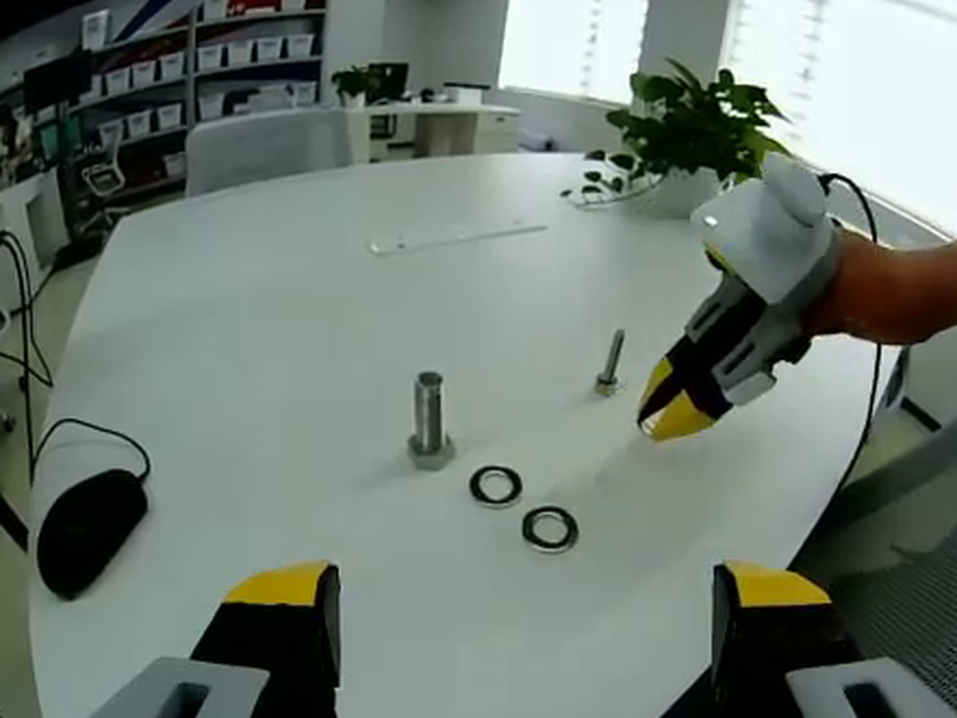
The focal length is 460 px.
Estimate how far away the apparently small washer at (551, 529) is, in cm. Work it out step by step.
True span: about 3.7 cm
Edges: (521, 529), (578, 529)
Apparent span = 578 - 521 = 57 px
Distance from the camera = focal length * true span / apparent span = 460 * 3.7 / 57 = 29.9 cm
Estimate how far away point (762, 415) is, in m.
0.40
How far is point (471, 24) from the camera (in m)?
3.75
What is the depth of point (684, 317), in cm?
54.2
